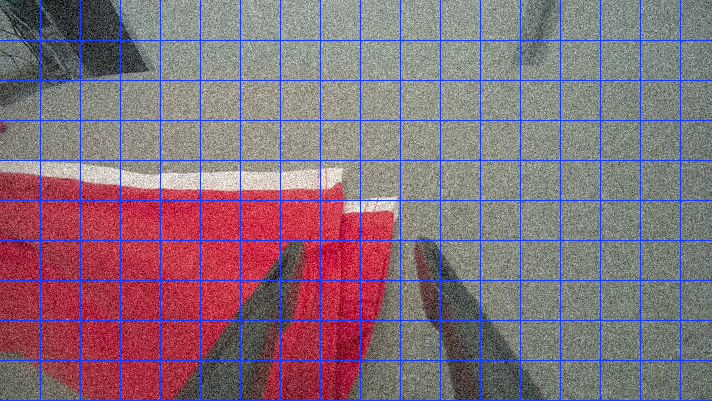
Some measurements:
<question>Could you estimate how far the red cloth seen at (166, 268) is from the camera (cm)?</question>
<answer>The range from the camera to the red cloth seen at (166, 268) is 14.9 centimeters.</answer>
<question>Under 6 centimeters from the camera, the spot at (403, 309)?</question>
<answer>No.</answer>
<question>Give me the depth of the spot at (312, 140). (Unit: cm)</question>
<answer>The distance between the lens and the spot at (312, 140) is 22.9 centimeters.</answer>
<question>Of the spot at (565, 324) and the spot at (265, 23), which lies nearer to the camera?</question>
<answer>The nearer to the camera, of the spot at (565, 324) and the spot at (265, 23), is the spot at (565, 324).</answer>
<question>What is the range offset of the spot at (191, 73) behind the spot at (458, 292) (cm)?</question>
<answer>The extra depth of the spot at (191, 73) over the spot at (458, 292) is 30.5 centimeters.</answer>
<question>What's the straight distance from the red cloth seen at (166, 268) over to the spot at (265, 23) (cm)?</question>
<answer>As the crow flies, the red cloth seen at (166, 268) to the spot at (265, 23) is 70.6 centimeters.</answer>
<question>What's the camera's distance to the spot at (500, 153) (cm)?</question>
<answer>Along the camera's viewing axis, the spot at (500, 153) is 20.3 centimeters out.</answer>
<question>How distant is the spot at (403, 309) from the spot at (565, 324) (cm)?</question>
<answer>The distance from the spot at (565, 324) to the spot at (403, 309) is 7.8 centimeters.</answer>
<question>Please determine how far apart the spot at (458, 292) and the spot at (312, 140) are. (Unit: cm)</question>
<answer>distance from the spot at (458, 292) to the spot at (312, 140) is roughly 18.4 centimeters</answer>
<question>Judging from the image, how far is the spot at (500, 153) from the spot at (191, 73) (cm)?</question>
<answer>The spot at (191, 73) lies at a distance from the spot at (500, 153) of about 42.1 centimeters.</answer>
